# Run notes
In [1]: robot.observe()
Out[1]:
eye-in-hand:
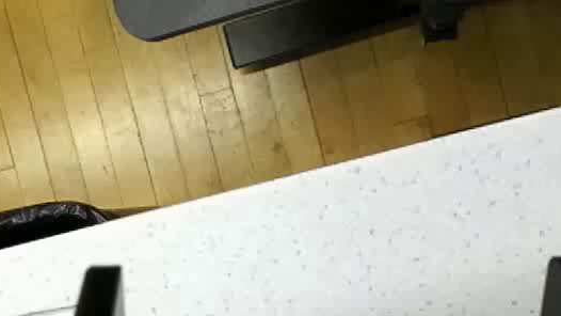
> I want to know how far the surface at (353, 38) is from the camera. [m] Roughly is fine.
Approximately 1.3 meters.
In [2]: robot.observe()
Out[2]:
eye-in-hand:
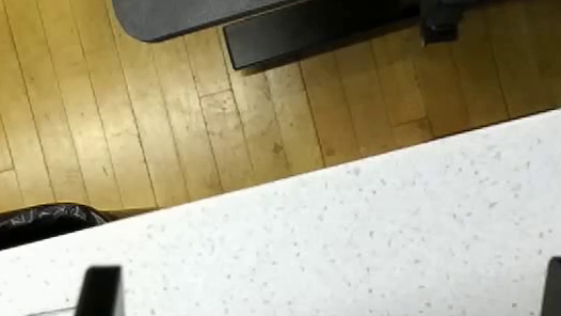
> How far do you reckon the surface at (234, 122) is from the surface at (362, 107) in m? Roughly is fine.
Approximately 0.2 meters.
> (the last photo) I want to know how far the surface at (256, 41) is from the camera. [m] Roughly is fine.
Approximately 1.3 meters.
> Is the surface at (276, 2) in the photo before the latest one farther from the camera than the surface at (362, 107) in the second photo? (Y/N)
N.
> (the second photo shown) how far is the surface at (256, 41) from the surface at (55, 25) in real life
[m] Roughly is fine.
Approximately 0.4 meters.
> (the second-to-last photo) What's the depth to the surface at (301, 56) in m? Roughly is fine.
Approximately 1.3 meters.
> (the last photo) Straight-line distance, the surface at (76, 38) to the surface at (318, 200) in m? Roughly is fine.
Approximately 1.0 meters.
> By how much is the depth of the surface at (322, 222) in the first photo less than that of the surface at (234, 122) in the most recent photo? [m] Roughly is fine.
0.9 meters.
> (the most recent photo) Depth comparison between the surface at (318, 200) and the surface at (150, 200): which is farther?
The surface at (150, 200).
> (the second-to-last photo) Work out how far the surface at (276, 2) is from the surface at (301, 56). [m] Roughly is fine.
Approximately 0.8 meters.
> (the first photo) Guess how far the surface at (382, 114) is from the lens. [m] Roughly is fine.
Approximately 1.3 meters.
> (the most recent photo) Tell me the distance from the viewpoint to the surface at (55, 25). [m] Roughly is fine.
Approximately 1.4 meters.
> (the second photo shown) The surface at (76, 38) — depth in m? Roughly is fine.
Approximately 1.4 meters.
